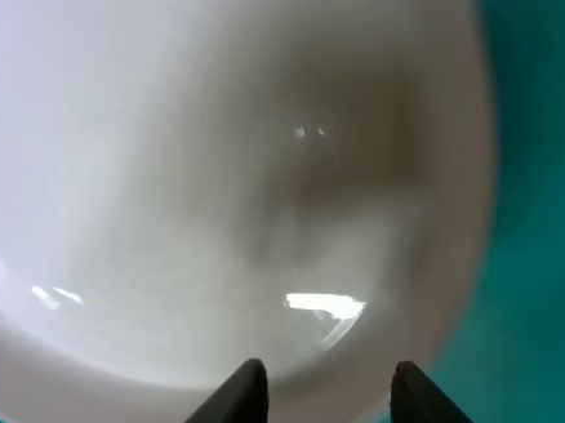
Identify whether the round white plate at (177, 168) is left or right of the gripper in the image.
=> Left.
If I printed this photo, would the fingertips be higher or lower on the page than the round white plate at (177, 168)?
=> Lower.
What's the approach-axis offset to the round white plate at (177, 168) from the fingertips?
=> 33 millimeters.
